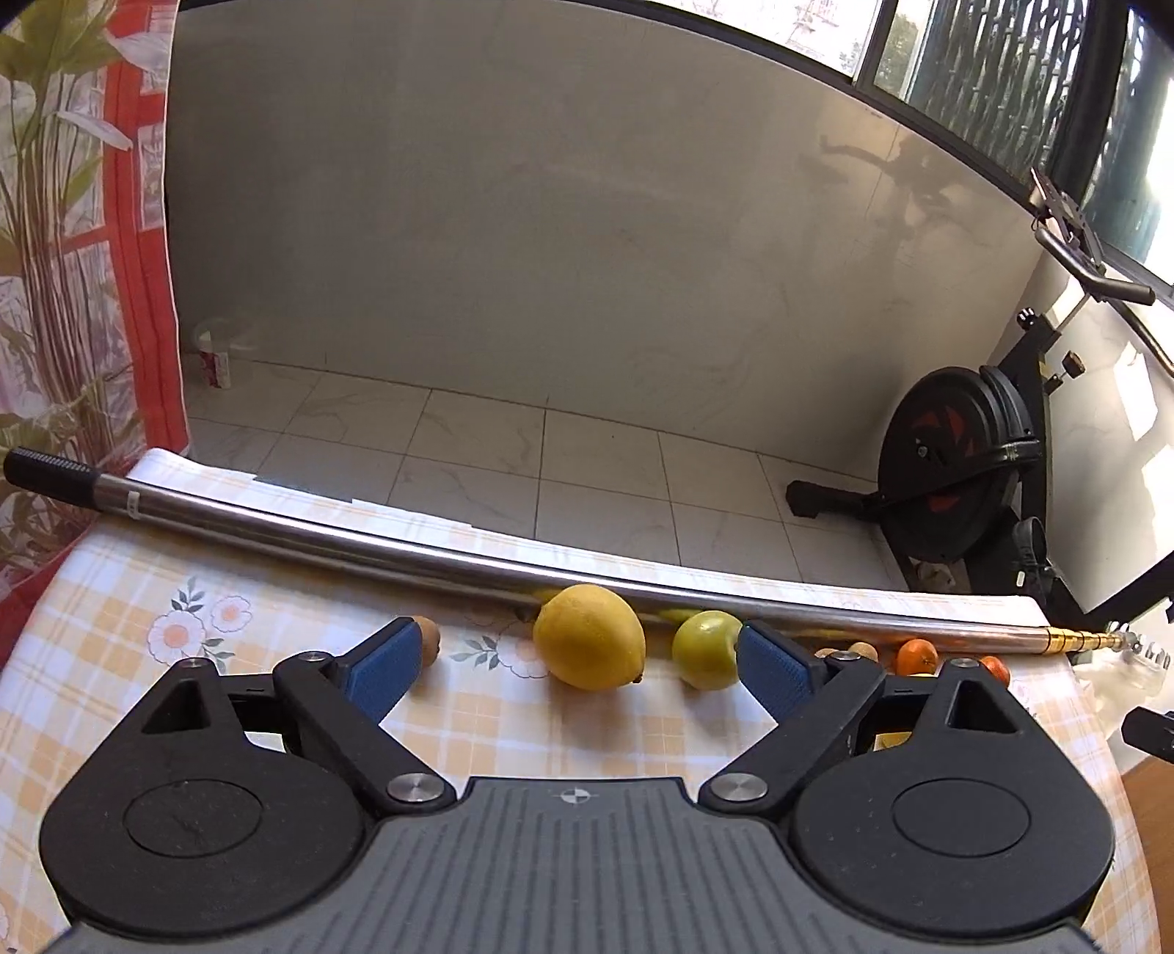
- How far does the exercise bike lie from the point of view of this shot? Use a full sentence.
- The range from the camera to the exercise bike is 99.1 cm.
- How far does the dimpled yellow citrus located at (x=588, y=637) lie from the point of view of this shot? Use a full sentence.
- The range from the camera to the dimpled yellow citrus located at (x=588, y=637) is 27.0 cm.
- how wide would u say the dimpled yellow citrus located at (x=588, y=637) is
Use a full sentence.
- The dimpled yellow citrus located at (x=588, y=637) is approximately 5.3 cm in width.
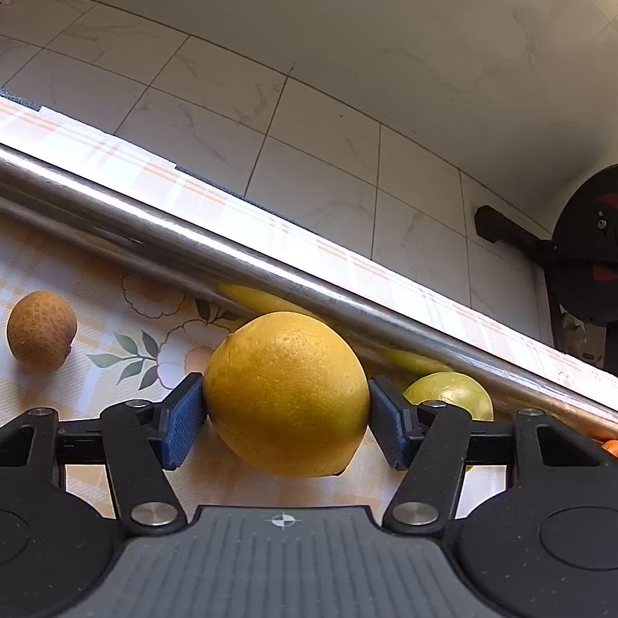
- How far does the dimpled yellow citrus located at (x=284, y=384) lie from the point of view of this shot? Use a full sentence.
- The range from the camera to the dimpled yellow citrus located at (x=284, y=384) is 12.2 cm.
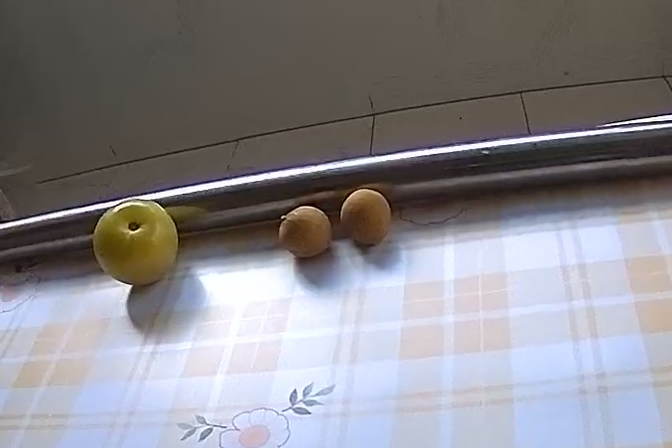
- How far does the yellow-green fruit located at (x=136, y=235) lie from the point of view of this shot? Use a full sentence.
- The range from the camera to the yellow-green fruit located at (x=136, y=235) is 38.7 cm.
